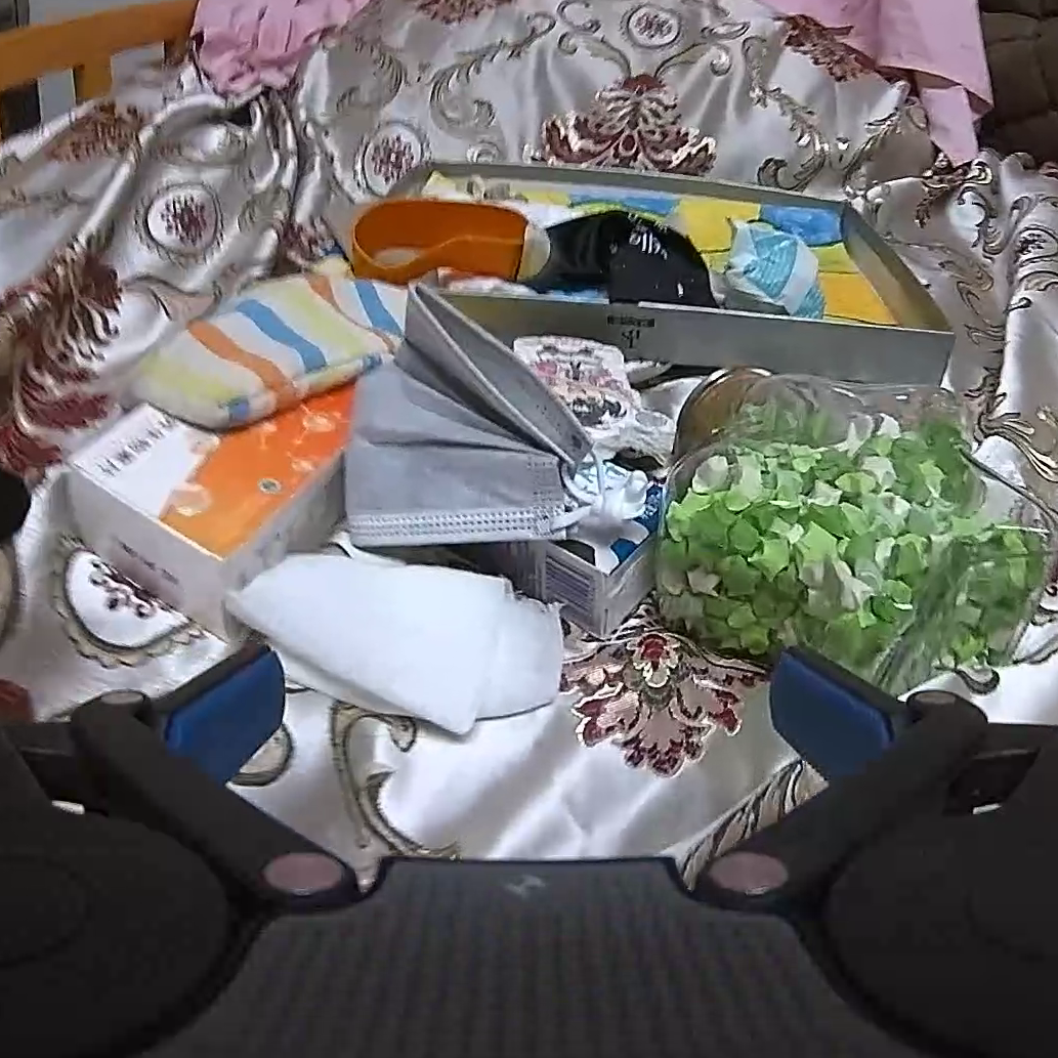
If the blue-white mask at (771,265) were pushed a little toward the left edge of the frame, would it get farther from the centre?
No
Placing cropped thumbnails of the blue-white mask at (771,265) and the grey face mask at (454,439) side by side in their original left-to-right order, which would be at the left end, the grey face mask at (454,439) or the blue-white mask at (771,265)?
The grey face mask
